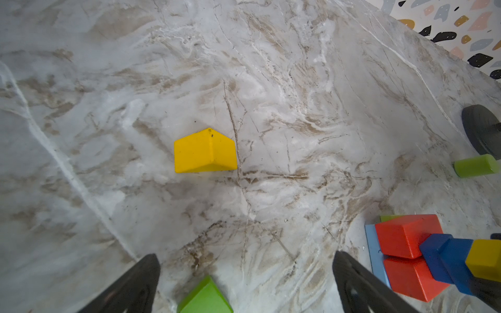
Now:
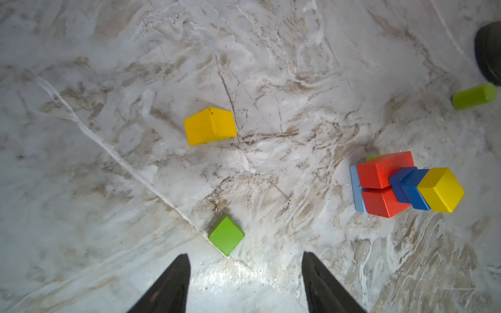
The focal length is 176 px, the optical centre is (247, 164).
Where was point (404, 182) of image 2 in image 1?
[442, 253]
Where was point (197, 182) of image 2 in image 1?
[176, 224]
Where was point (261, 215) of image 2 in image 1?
[258, 281]
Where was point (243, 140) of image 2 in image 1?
[244, 176]
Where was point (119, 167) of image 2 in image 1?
[68, 187]
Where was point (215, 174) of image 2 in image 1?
[203, 214]
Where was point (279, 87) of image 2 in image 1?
[288, 124]
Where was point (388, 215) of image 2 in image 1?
[425, 298]
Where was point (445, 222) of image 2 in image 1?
[474, 309]
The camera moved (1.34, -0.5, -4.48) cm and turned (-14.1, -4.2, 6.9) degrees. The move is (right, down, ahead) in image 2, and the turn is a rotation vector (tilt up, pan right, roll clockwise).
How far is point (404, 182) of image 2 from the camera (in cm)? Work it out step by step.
Match in image 1: (442, 253)
Lens distortion: small, but non-square pixels can throw off triangulation
Depth by eye ≈ 19.7 cm
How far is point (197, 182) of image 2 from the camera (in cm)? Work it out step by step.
Match in image 1: (176, 224)
Lens distortion: small
With the camera's turn undone = (176, 224) rotated by (14.1, 4.2, -6.9) degrees = (199, 184)
Disparity in x = 199 - 197 = 2 px, too small to triangulate
Depth by eye ≈ 20.5 cm
